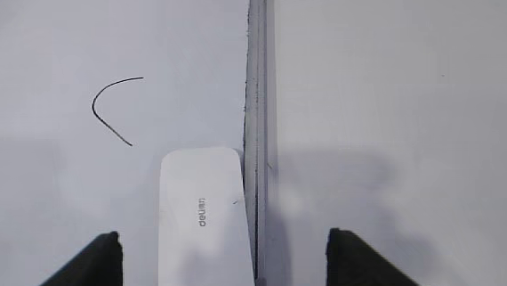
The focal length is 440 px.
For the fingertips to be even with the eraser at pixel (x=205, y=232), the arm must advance 156 millimetres.
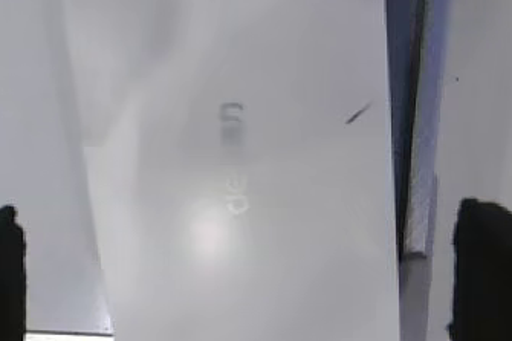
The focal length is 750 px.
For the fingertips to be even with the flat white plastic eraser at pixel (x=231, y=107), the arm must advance 40 millimetres.
